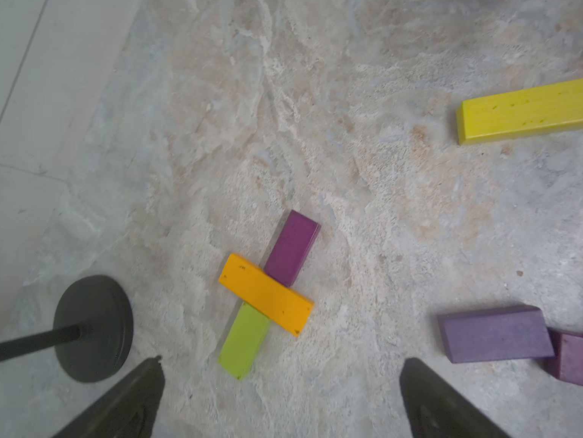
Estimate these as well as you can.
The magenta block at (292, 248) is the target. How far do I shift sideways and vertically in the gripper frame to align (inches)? right 0.3; down 1.3
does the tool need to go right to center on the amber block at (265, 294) no
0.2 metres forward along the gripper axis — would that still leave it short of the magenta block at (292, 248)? no
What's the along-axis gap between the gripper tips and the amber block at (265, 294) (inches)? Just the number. 4.4
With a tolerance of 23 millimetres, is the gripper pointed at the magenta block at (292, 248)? no
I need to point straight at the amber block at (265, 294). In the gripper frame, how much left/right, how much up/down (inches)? left 0.6; down 2.7
